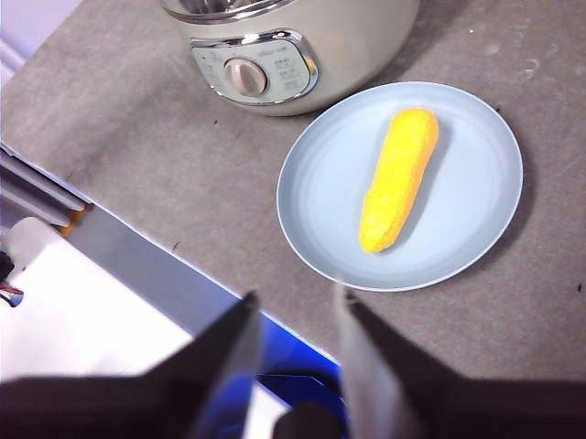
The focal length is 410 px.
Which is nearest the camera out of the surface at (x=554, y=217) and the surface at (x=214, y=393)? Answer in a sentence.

The surface at (x=214, y=393) is nearer the lens.

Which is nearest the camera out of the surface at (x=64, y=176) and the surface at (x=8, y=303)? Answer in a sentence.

The surface at (x=8, y=303) is nearer the lens.

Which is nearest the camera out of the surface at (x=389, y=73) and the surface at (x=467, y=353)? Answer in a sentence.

The surface at (x=467, y=353) is nearer the lens.

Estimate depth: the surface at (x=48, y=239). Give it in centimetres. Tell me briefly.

About 48.9 centimeters from the camera.

